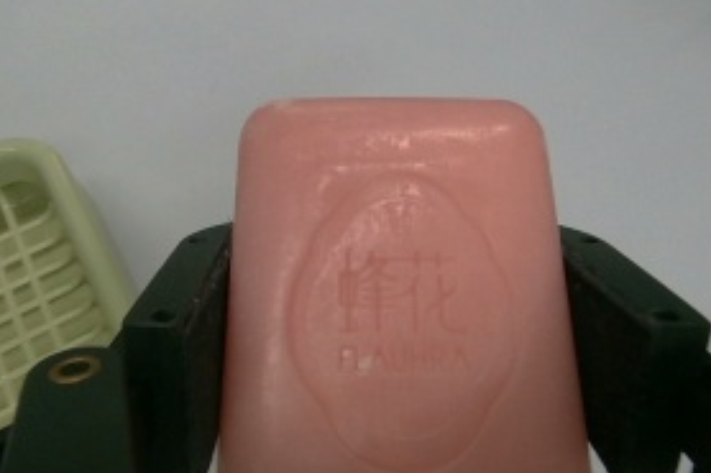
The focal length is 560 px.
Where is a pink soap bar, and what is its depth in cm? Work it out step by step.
Position in the image: (405, 412)
Edge pixels: (231, 319), (569, 319)
Size in the image = 569 - 231 = 338 px
Actual size ≈ 4.9 cm
Depth = focal length · actual size / size in the image = 560 · 4.9 / 338 = 8.1 cm
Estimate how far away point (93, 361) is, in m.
0.067
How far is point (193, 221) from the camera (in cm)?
21.1
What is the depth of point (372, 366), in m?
0.076
